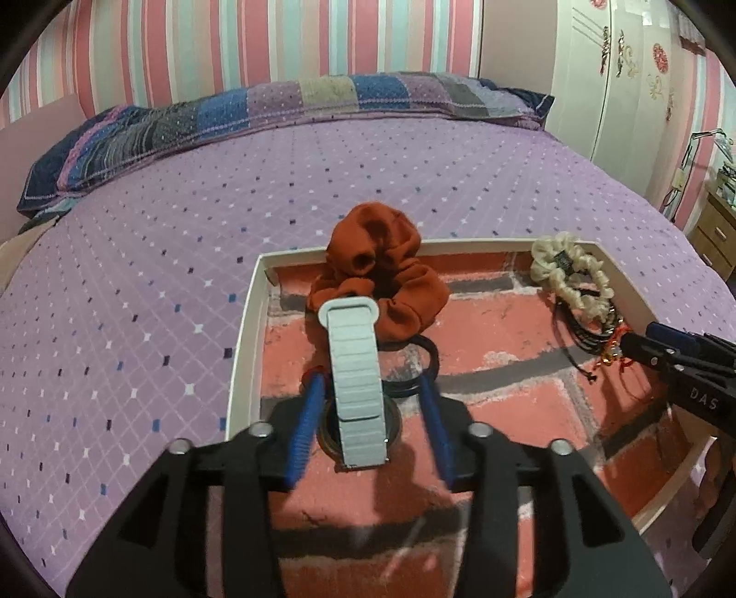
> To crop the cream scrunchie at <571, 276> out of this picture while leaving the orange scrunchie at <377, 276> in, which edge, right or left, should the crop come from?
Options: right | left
right
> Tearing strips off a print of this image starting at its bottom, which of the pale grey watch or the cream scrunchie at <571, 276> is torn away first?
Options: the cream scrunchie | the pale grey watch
the pale grey watch
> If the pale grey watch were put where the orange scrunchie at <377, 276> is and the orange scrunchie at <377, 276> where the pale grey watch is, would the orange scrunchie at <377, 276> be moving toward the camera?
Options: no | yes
yes
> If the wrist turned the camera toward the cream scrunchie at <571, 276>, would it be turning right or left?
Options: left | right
right
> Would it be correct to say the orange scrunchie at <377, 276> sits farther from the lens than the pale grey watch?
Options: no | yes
yes
